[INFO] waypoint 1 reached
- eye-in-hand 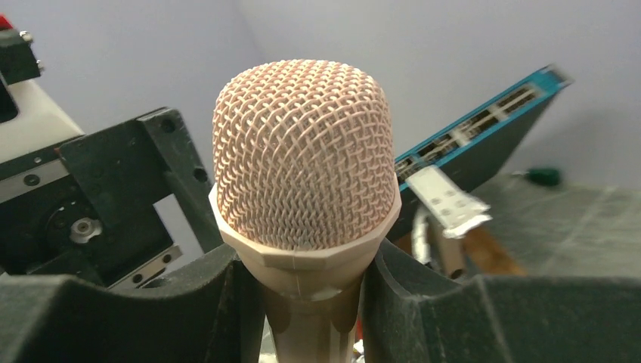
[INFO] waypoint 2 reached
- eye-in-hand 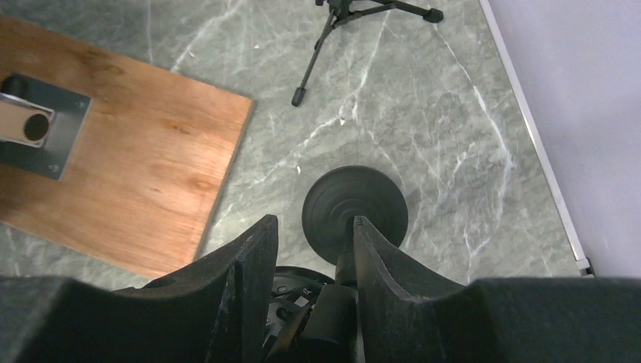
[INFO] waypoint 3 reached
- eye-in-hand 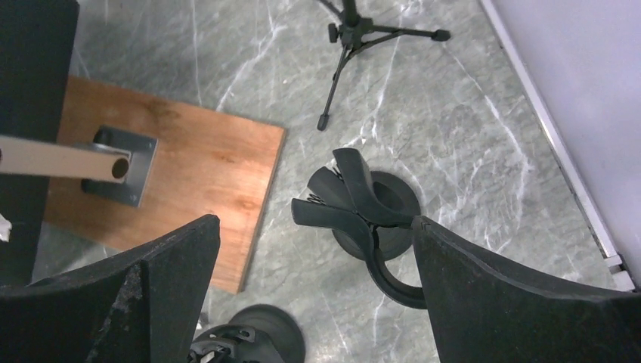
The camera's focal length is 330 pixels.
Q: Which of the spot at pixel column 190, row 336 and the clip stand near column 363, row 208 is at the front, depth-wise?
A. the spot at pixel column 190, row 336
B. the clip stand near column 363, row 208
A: A. the spot at pixel column 190, row 336
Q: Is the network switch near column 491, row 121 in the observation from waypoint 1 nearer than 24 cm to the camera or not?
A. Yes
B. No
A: B. No
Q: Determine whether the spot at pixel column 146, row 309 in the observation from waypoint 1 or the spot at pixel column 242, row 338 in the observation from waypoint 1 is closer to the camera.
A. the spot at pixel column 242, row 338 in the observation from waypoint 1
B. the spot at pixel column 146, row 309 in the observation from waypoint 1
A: B. the spot at pixel column 146, row 309 in the observation from waypoint 1
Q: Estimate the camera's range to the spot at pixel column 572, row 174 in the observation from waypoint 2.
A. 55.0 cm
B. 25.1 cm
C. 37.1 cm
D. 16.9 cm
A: C. 37.1 cm
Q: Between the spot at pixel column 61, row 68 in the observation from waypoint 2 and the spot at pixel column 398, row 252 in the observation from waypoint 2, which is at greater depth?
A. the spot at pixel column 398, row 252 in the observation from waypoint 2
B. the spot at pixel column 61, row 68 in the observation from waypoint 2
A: B. the spot at pixel column 61, row 68 in the observation from waypoint 2
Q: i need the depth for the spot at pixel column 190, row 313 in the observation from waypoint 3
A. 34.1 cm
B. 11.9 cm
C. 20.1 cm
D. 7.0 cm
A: B. 11.9 cm
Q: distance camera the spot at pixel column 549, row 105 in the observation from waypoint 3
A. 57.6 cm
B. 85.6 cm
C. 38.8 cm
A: C. 38.8 cm
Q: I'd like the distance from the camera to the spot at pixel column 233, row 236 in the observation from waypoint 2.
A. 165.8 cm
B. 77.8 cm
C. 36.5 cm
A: C. 36.5 cm
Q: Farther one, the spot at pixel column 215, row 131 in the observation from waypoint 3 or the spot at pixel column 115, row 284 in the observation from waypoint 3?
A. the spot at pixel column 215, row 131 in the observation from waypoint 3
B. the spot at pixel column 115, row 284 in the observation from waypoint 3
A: A. the spot at pixel column 215, row 131 in the observation from waypoint 3
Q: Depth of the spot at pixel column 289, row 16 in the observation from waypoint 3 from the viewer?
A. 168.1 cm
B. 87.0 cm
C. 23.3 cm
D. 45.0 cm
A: D. 45.0 cm
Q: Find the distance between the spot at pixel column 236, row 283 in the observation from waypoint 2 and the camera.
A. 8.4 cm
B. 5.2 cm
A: A. 8.4 cm
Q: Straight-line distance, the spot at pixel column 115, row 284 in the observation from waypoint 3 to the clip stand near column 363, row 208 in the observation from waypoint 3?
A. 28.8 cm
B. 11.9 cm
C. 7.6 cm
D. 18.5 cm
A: B. 11.9 cm
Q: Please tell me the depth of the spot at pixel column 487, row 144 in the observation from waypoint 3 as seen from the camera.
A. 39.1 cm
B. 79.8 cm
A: A. 39.1 cm
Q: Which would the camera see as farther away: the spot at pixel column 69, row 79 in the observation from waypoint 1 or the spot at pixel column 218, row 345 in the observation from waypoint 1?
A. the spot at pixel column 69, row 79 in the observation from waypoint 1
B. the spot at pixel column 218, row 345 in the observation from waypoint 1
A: A. the spot at pixel column 69, row 79 in the observation from waypoint 1
